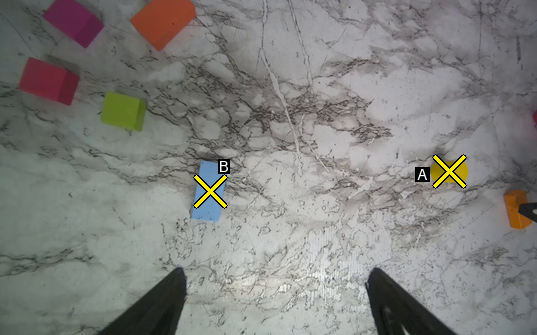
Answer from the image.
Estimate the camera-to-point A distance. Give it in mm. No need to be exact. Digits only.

269

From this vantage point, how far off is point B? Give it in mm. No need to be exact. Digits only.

207

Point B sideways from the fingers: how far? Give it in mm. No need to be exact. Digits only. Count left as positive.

71

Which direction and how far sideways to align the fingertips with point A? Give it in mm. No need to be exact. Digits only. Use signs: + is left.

-250

